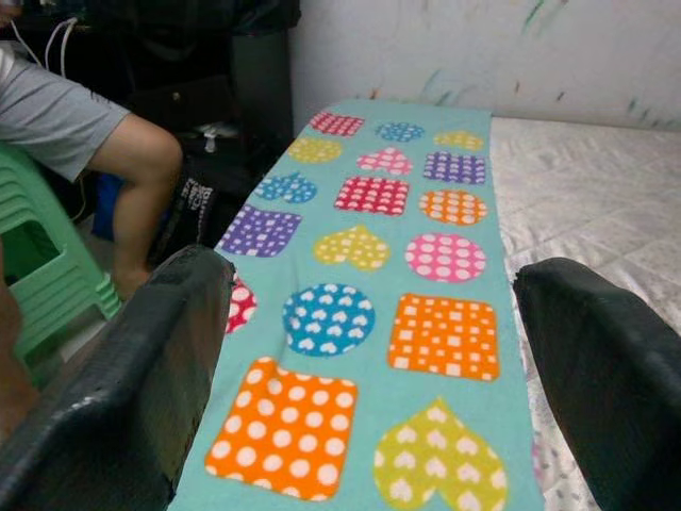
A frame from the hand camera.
In this picture, how far from the camera is the spot at pixel (591, 404), in centimeters? Answer in a sentence. From the lens, the spot at pixel (591, 404) is about 7.4 cm away.
In this picture, how far from the camera is the spot at pixel (175, 313), in centimeters? Answer in a sentence. From the lens, the spot at pixel (175, 313) is about 6.7 cm away.
In this picture, how far from the camera is the spot at pixel (247, 439), in centimeters? Answer in a sentence. From the lens, the spot at pixel (247, 439) is about 43.7 cm away.
In this picture, how far from the camera is the spot at pixel (609, 141), in centimeters? Answer in a sentence. From the lens, the spot at pixel (609, 141) is about 108.3 cm away.
In this picture, how far from the camera is the spot at pixel (128, 165), in centimeters? Answer in a sentence. From the lens, the spot at pixel (128, 165) is about 89.4 cm away.
In this picture, how far from the camera is the spot at pixel (316, 135), in centimeters? Answer in a sentence. From the lens, the spot at pixel (316, 135) is about 105.1 cm away.
